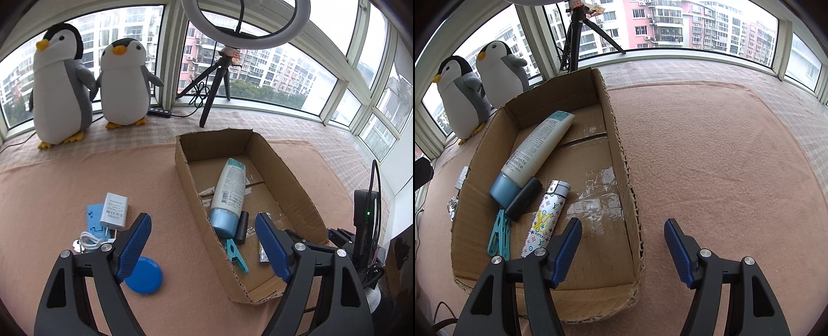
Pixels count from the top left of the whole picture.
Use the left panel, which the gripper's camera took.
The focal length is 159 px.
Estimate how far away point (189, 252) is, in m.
0.19
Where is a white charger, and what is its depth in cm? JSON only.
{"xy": [114, 210], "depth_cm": 18.0}
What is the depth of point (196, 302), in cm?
14.6
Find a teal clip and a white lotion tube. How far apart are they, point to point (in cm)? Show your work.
Teal clip: pixel (236, 254), depth ≈ 18.0 cm
White lotion tube: pixel (228, 191), depth ≈ 22.7 cm
Offset across the image ≈ 7.7 cm
Depth offset = 22.7 − 18.0 = 4.7 cm
Straight-line distance = √(offset across the image² + depth offset²) = √(7.7² + 4.7²) = 9.0 cm
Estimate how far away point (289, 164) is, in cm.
35.8
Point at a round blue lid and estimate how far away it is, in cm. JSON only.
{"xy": [146, 277], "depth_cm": 14.6}
